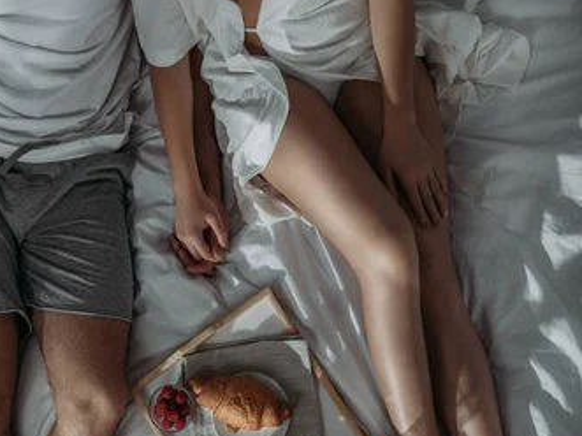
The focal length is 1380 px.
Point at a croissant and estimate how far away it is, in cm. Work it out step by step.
Pixel: (241, 403)
Edge pixels: (189, 384), (289, 417)
Span in the image = √((289 − 189)² + (417 − 384)²) = 105 px
True span ≈ 16.3 cm
Depth = focal length × true span / span in the image = 1380 × 16.3 / 105 = 214.2 cm
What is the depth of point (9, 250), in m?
2.225
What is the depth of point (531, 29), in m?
2.255
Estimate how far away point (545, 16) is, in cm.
225.4
